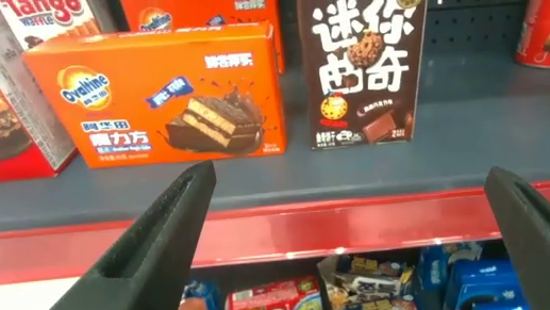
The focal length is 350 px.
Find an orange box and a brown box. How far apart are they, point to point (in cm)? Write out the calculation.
Orange box: pixel (156, 91), depth: about 26.7 cm
Brown box: pixel (362, 69), depth: about 26.6 cm
Difference across the image: about 15.8 cm
Depth difference = 26.7 - 26.6 = 0.1 cm
Distance = sqrt(difference across the image^2 + depth difference^2) = sqrt(15.8^2 + 0.1^2) = 15.8 cm
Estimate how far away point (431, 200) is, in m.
0.26
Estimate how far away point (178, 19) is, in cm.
40.0
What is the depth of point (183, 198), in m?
0.10
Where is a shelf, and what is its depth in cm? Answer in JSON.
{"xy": [462, 121], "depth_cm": 33.3}
